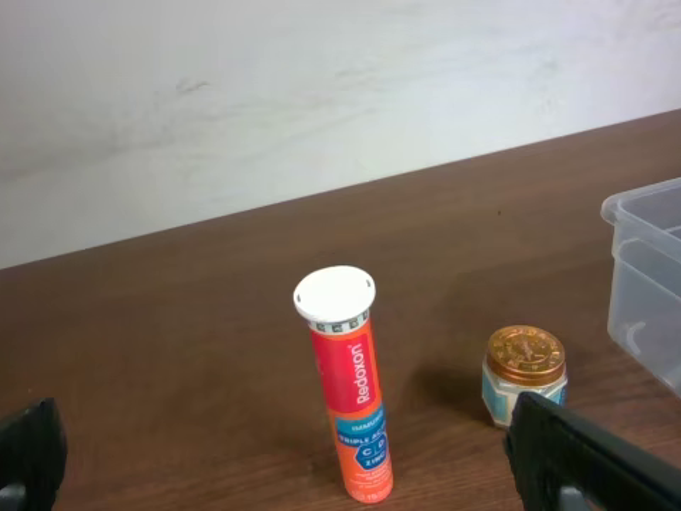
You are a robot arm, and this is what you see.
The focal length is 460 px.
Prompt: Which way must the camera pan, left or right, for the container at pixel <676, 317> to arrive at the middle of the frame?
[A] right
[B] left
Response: [A] right

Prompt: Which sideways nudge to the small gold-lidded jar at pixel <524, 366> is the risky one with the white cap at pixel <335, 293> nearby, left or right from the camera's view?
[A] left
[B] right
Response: [A] left

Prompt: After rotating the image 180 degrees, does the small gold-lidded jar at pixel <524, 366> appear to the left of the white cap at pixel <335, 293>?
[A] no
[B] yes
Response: [B] yes

